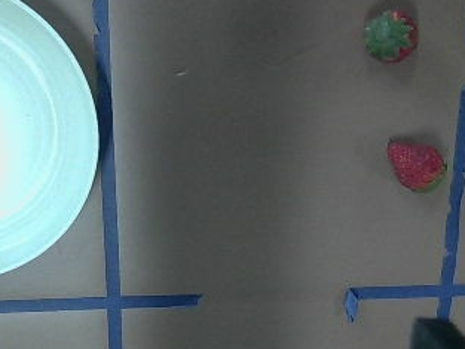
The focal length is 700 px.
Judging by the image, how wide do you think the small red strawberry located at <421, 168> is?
0.034 m
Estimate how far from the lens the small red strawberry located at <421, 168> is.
0.448 m
